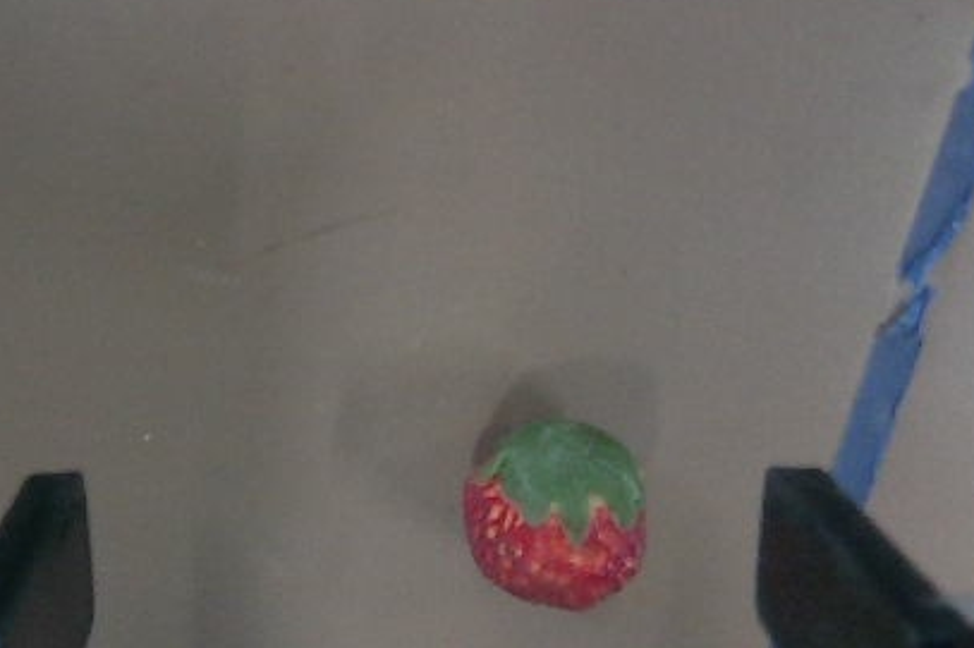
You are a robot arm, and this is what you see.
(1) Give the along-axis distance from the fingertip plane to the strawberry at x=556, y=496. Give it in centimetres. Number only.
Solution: 2.6
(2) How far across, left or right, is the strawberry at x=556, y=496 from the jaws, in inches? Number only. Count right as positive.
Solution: 0.9
